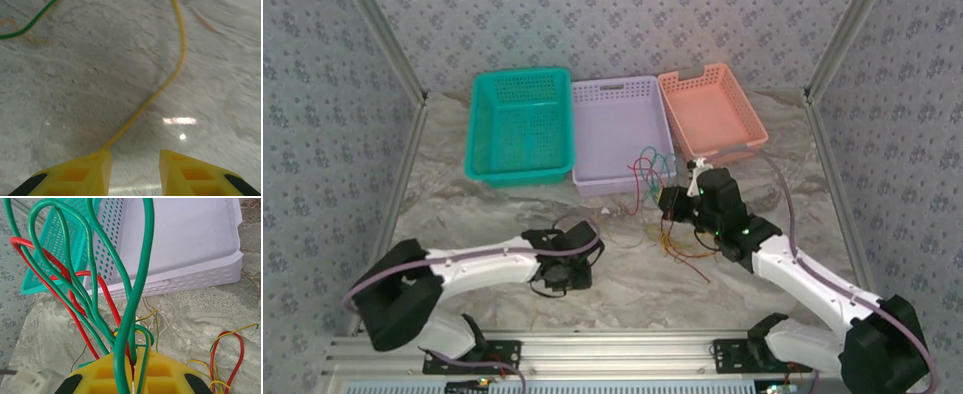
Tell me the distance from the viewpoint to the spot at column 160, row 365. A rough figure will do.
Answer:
~7 cm.
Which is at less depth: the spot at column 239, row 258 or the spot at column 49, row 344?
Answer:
The spot at column 239, row 258.
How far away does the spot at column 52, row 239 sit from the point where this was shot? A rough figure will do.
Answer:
~52 cm.
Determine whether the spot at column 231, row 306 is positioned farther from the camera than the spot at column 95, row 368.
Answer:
Yes.
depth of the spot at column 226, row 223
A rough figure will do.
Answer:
~25 cm.
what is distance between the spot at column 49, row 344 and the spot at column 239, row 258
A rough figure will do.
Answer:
~48 cm.
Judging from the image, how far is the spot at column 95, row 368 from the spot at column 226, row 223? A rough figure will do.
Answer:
~29 cm.
